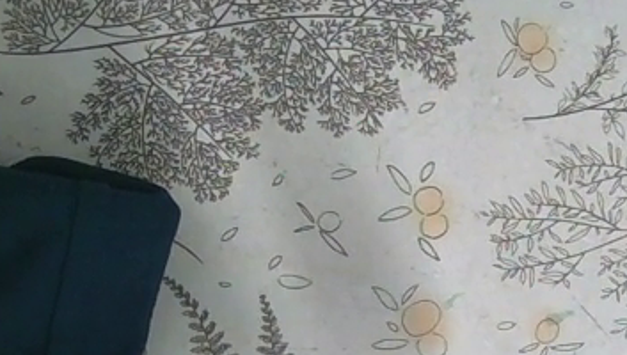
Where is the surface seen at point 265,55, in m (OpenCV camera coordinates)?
(-0.013, -0.034, 0.233)

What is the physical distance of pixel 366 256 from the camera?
234 millimetres

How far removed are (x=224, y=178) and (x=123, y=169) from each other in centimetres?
2.8

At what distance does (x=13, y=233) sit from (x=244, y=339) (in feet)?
0.227

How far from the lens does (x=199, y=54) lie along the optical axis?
9.12 inches

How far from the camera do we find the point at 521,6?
241 millimetres

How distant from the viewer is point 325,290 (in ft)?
0.763

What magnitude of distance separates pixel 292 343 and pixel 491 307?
0.210 ft

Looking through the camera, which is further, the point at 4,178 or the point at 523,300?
the point at 523,300

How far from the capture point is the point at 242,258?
23.1cm

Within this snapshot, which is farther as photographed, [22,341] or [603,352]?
[603,352]

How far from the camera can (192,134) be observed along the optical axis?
0.757ft

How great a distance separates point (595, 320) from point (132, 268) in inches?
5.74

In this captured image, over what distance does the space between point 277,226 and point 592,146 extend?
10.4 cm

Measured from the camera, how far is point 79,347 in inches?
8.42

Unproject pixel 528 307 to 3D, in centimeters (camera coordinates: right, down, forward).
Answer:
(7.0, 4.2, 23.8)

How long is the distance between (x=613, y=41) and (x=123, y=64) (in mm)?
150

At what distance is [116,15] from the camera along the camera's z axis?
23.0cm

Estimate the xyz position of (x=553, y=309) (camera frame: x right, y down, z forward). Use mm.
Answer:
(78, 43, 239)

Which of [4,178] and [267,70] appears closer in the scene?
[4,178]

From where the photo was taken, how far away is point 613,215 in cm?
24.2
